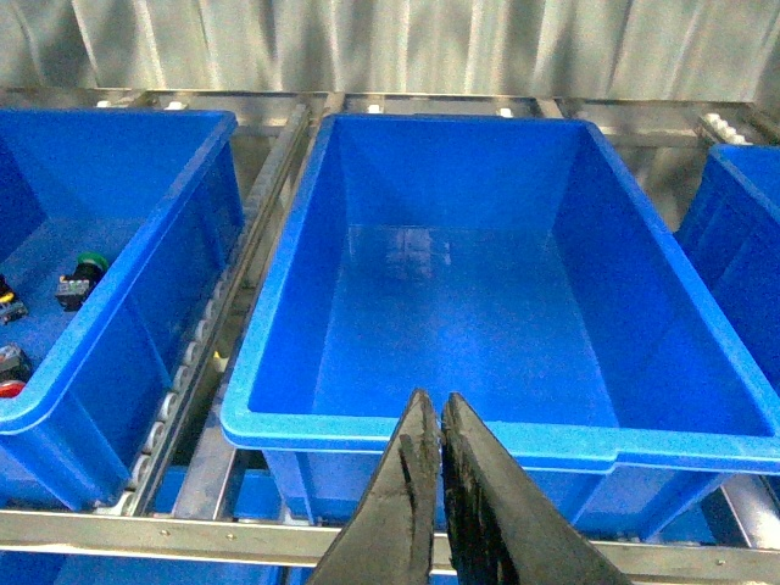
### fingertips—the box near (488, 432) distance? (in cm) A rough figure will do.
2 cm from the fingertips.

